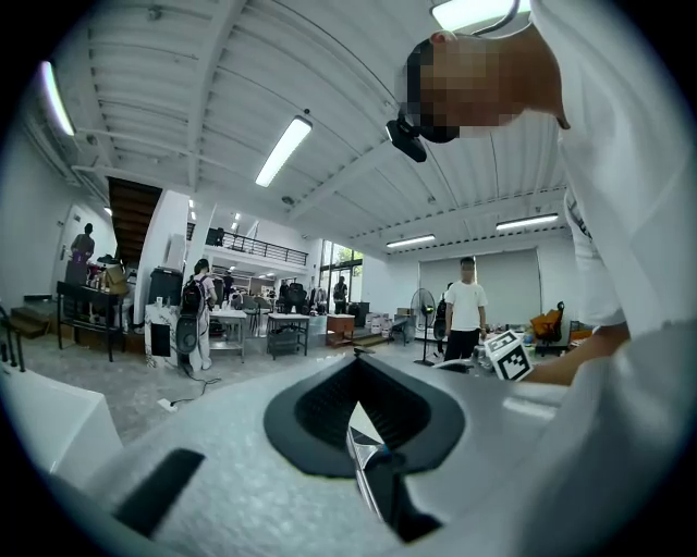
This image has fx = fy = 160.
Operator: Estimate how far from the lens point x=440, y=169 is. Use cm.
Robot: About 182.0 cm.
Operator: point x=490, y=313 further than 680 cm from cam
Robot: No.
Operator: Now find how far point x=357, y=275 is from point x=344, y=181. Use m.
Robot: It's about 3.628 m.
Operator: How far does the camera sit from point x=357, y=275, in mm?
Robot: 5423 mm.
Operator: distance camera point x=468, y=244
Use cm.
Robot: Point x=468, y=244 sits about 398.1 cm away.
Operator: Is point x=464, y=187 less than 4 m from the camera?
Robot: Yes.
